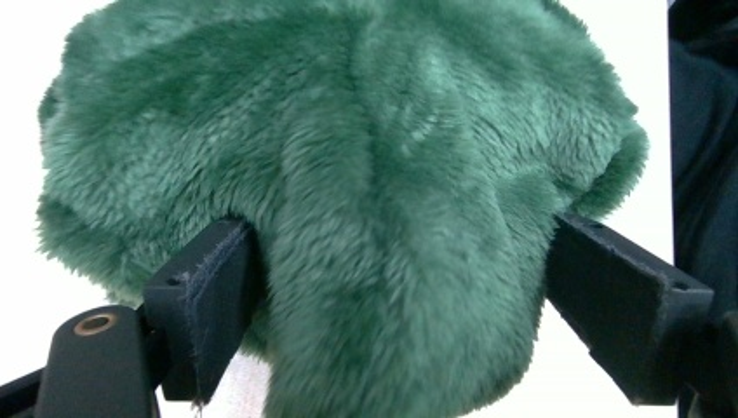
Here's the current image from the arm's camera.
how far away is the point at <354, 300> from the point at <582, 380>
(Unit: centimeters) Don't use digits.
Twelve centimetres.

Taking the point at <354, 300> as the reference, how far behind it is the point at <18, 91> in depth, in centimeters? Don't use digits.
Eight centimetres.

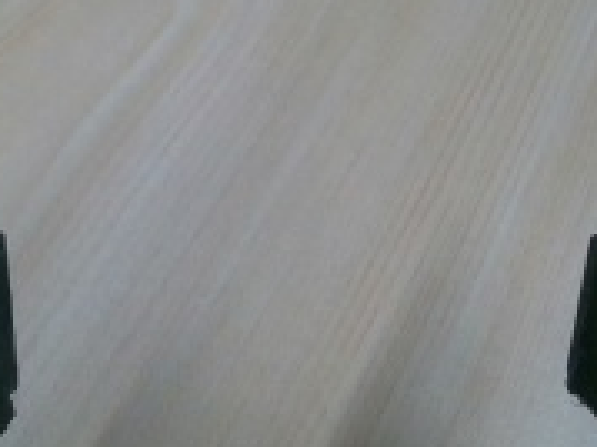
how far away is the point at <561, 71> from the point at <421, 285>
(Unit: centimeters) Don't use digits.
Seven centimetres.

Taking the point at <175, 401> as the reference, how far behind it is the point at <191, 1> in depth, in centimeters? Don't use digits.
Five centimetres.

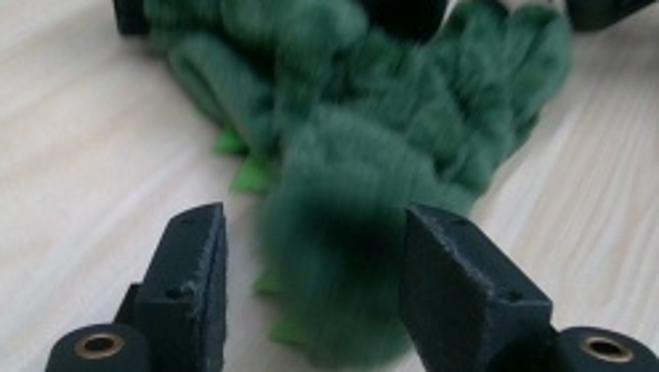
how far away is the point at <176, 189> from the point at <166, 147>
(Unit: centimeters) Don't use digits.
Two centimetres.

